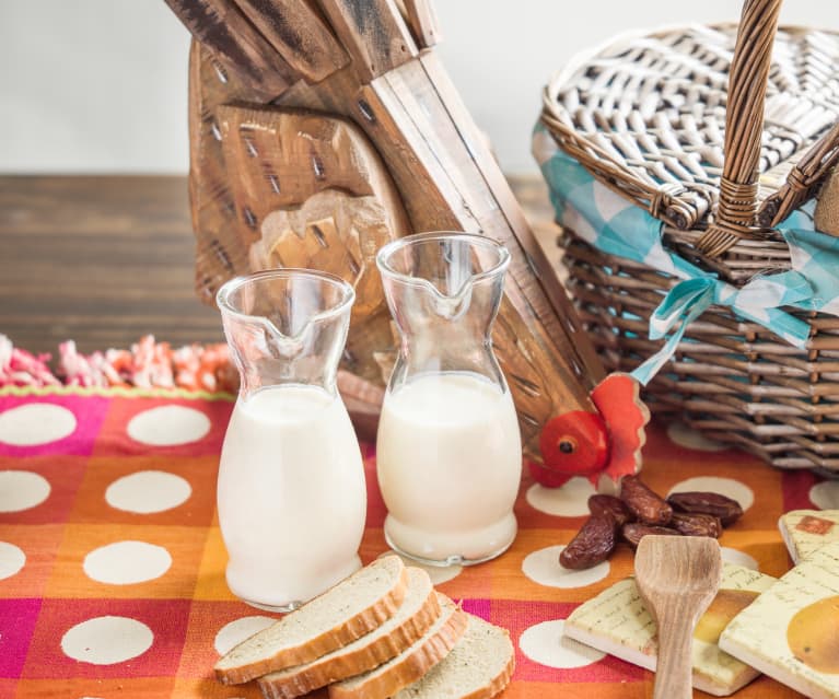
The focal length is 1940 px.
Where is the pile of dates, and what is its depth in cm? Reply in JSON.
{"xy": [644, 520], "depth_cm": 103.8}
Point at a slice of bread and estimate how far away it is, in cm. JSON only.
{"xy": [321, 624], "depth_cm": 92.3}
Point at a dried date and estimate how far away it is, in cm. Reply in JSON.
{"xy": [707, 505], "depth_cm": 105.5}
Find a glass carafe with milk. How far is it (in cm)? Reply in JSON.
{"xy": [290, 440], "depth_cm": 95.4}
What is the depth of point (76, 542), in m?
1.051
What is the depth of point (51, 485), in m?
1.108
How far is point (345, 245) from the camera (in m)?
1.075
